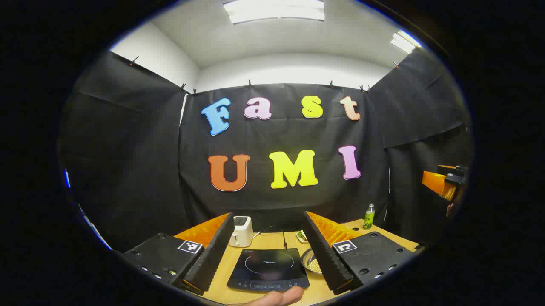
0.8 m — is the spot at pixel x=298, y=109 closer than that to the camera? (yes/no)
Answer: no
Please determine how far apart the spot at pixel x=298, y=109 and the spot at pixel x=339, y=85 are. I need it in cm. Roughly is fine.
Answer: I'd say 72 cm.
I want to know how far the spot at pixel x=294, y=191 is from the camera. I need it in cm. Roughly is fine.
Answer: About 95 cm from the camera.
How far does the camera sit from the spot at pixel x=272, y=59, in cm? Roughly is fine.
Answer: Estimated at 179 cm.
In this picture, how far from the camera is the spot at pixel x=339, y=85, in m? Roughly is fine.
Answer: 1.22 m from the camera.
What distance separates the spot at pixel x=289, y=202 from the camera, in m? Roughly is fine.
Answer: 0.93 m from the camera.
